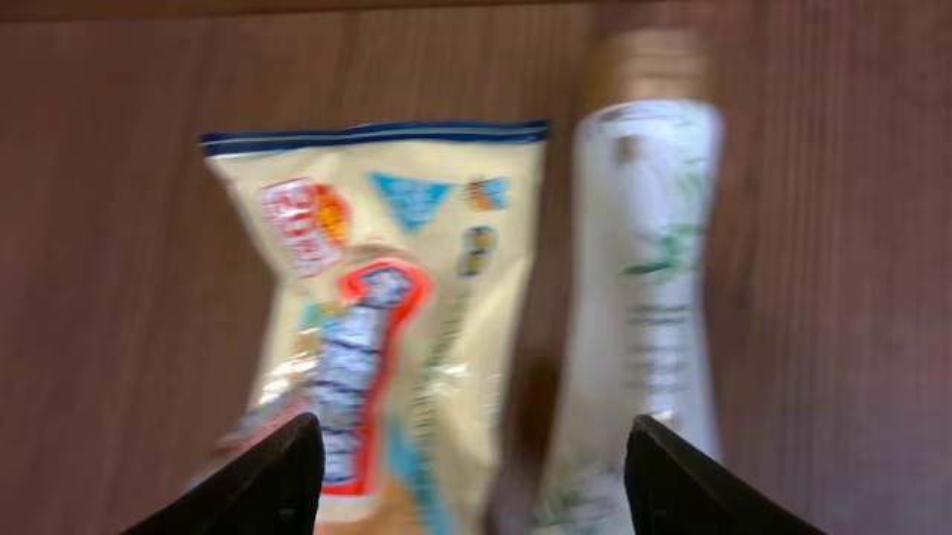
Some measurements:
I'm aiming for the gold cap: left or right from here?
Options: right | left
right

I'm aiming for the packet @ (388,207): left or right from here?
Options: right | left
left

How far away does the gold cap sit from the point where this was shot?
Options: 7.8 cm | 16.2 cm
16.2 cm

How far ahead of your fingertips is the packet @ (388,207), counting only the way the gripper faces?
Options: 23.7 cm | 11.4 cm
11.4 cm

